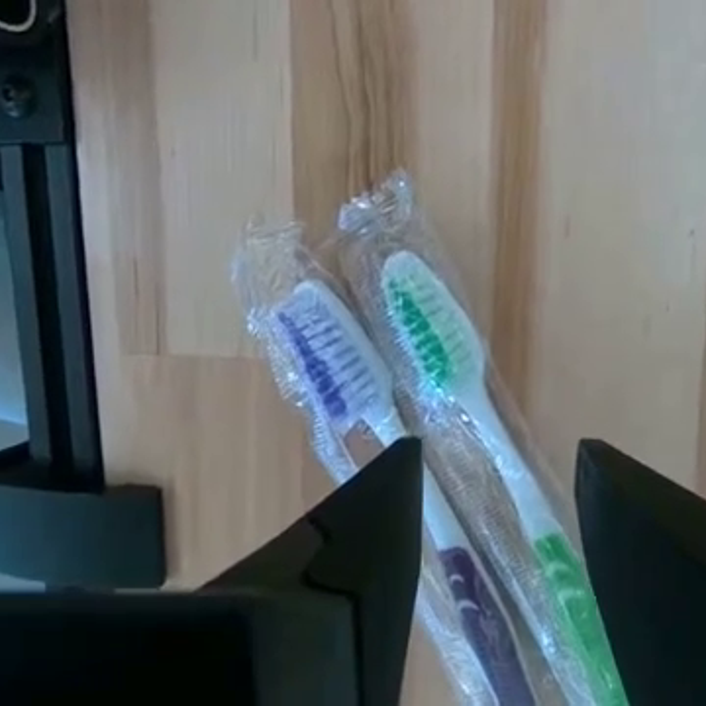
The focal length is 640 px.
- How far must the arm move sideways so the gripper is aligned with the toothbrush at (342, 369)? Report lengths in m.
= left: 0.031
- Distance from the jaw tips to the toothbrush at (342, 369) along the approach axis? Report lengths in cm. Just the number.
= 2.9
